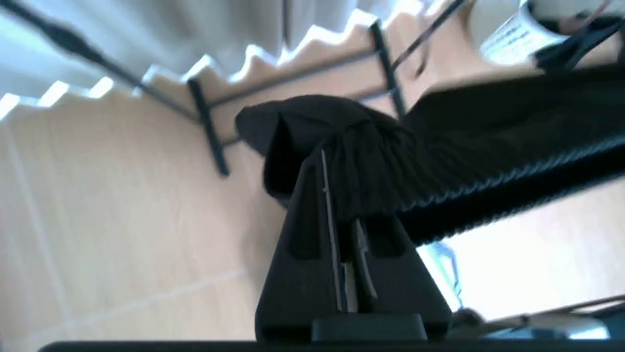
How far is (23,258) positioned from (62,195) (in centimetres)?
27.2

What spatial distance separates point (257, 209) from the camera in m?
1.259

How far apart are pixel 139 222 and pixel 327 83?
0.913 meters

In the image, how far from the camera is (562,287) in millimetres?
1323

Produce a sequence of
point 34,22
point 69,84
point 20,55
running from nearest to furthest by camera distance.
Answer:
point 34,22 < point 20,55 < point 69,84

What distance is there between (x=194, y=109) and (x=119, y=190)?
16.90 inches

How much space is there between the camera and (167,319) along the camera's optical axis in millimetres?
1215

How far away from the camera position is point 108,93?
1.246 m

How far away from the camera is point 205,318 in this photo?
122.5cm

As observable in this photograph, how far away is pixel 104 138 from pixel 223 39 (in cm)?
64.5

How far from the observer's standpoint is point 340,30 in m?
1.231

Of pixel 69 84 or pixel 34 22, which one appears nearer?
pixel 34 22

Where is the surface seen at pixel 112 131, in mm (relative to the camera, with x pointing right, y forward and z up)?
(-766, 1243, 165)

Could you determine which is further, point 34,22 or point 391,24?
point 391,24

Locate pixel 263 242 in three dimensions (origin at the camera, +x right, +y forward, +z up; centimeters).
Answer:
(-18.1, 125.5, -26.5)

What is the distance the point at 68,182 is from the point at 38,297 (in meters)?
0.443

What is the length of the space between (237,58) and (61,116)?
73.5 cm

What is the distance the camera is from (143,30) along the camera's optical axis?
0.840 m

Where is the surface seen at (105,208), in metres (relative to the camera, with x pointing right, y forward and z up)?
(-0.785, 1.229, -0.135)

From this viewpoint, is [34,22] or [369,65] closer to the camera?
[34,22]

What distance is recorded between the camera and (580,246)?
1.333 meters

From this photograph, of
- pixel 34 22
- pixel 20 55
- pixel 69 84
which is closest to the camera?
pixel 34 22

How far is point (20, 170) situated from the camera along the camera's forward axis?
1.224 metres
